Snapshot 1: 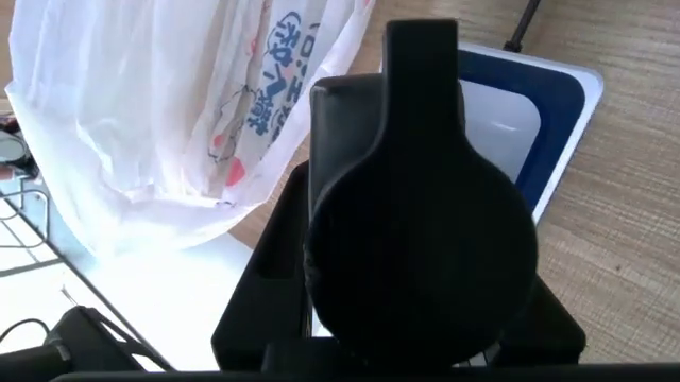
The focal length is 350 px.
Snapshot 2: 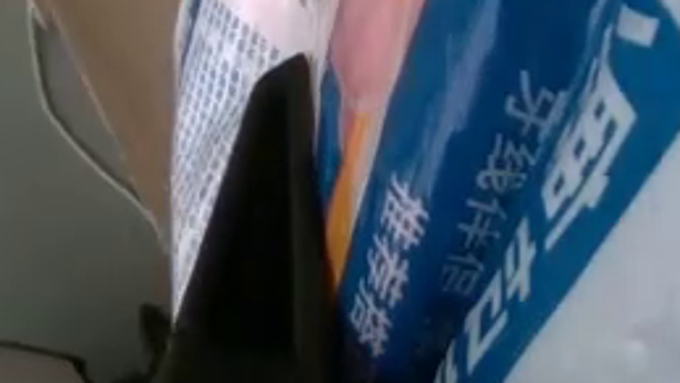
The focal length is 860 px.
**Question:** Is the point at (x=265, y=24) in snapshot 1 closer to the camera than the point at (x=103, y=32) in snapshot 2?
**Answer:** Yes

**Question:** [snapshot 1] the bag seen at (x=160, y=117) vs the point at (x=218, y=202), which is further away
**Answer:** The bag seen at (x=160, y=117)

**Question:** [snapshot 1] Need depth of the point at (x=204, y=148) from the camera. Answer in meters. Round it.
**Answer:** 0.33m

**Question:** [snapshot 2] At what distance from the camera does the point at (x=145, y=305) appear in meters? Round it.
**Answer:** 1.16m

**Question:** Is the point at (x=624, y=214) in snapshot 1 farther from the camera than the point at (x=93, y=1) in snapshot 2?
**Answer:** No

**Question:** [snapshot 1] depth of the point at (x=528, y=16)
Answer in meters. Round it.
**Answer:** 0.19m

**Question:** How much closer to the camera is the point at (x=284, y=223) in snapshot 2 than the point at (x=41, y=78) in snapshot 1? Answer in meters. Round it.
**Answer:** 0.14m

